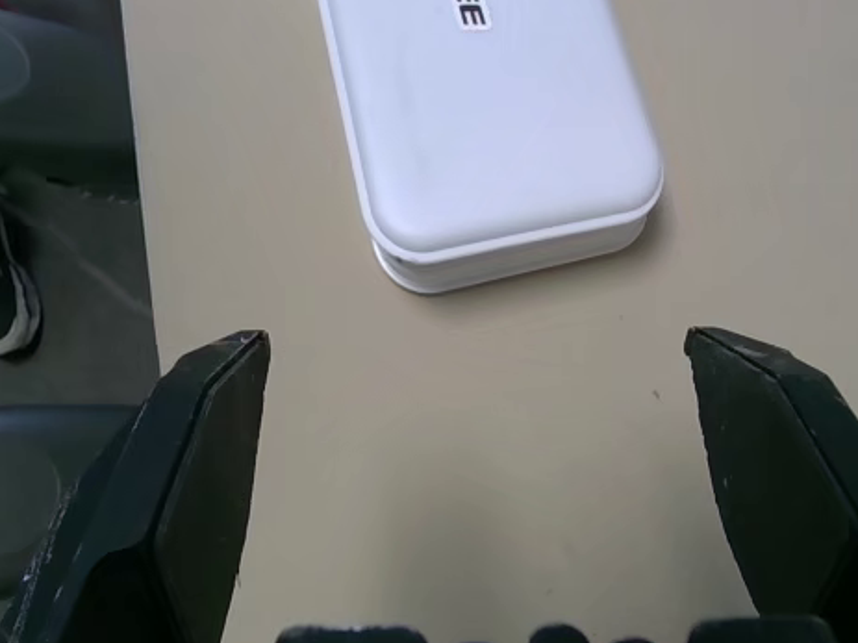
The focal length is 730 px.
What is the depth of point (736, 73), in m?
0.239
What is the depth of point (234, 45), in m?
0.250
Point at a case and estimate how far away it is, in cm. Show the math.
Position in the image: (471, 73)
Edge pixels: (335, 88), (617, 30)
Apparent span = sqrt((617 - 335)^2 + (88 - 30)^2) = 288 px
Actual span ≈ 8.8 cm
Distance = focal length * actual span / apparent span = 730 * 8.8 / 288 = 22.3 cm
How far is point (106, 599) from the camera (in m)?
0.073
